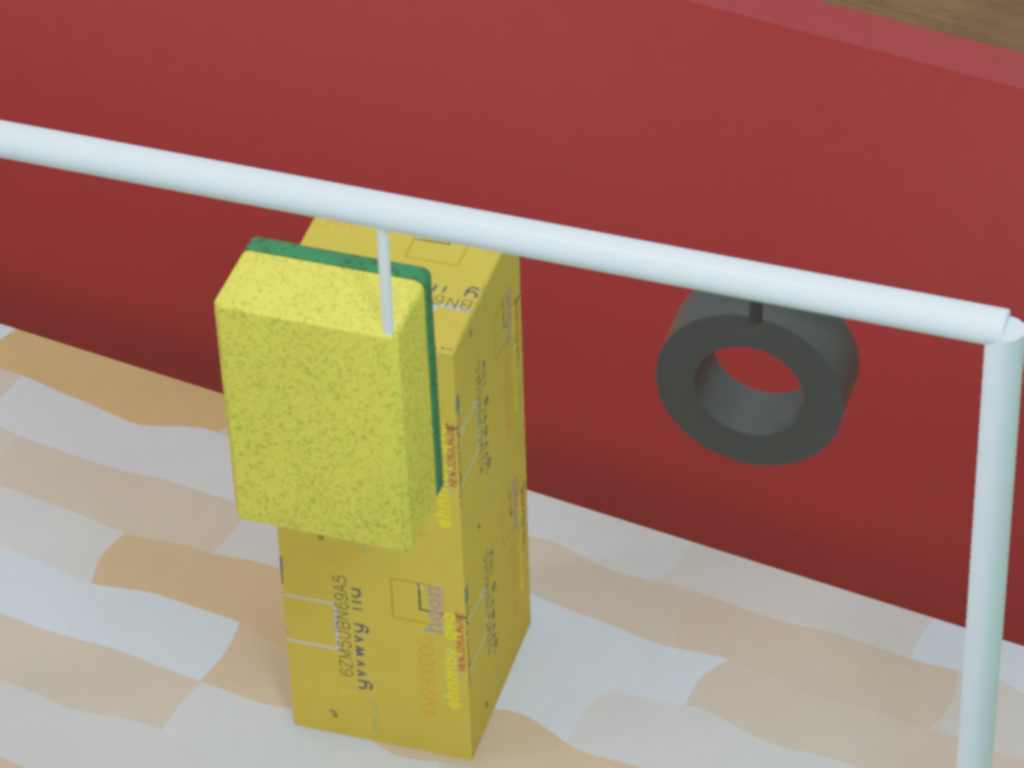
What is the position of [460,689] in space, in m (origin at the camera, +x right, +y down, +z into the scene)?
(-0.018, 0.107, 1.388)

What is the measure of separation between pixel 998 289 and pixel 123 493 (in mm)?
342

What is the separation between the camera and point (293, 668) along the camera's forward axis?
1.407m

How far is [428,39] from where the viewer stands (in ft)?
5.012

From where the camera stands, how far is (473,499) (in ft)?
4.419

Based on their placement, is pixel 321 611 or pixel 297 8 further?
pixel 297 8

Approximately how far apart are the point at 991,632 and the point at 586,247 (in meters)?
0.166

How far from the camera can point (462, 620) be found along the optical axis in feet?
4.481

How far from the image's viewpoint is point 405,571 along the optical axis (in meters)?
1.359

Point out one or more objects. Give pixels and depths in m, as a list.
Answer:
- sponge (330, 394): 1.172 m

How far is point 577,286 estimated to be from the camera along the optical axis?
61.88 inches

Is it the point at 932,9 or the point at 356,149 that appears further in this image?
the point at 932,9

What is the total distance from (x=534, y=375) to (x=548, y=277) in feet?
0.178

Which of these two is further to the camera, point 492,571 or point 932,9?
point 932,9

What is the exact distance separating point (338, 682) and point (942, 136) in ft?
0.965

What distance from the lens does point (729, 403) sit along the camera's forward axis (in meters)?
1.138

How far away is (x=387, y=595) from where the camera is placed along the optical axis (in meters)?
1.369

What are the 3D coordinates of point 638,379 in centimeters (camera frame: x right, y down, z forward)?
(5.1, -0.2, 158.8)
